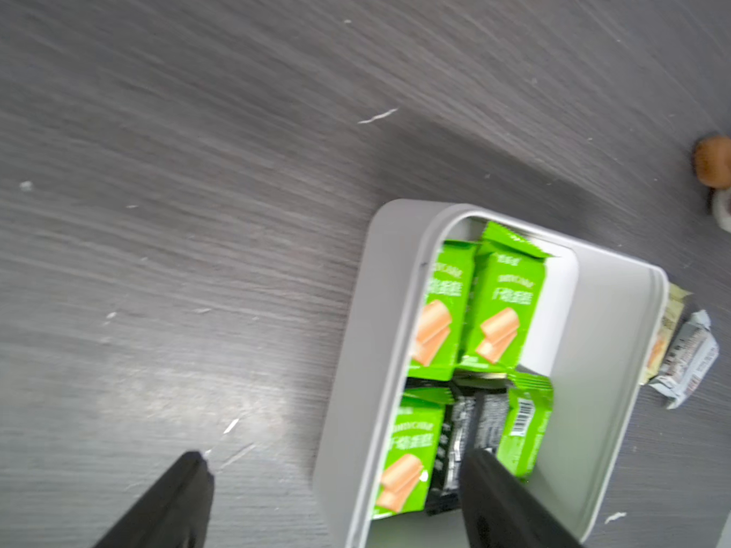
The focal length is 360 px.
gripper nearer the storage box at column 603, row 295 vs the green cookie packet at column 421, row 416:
the green cookie packet
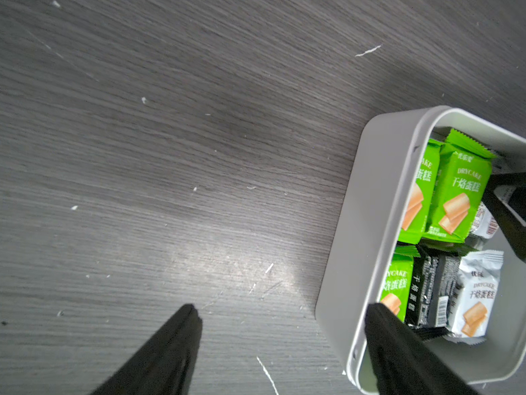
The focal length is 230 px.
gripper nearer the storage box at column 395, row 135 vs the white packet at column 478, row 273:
the storage box
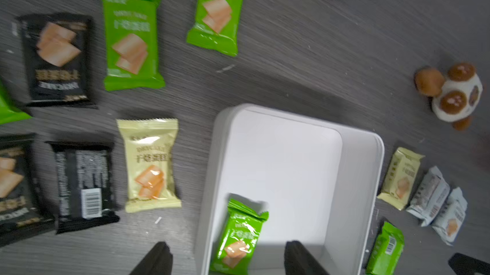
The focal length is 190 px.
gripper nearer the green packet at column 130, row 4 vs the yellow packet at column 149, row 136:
the yellow packet
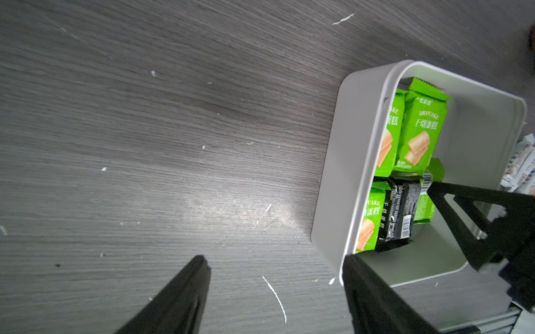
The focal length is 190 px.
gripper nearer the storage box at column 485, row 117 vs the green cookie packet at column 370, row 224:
the green cookie packet
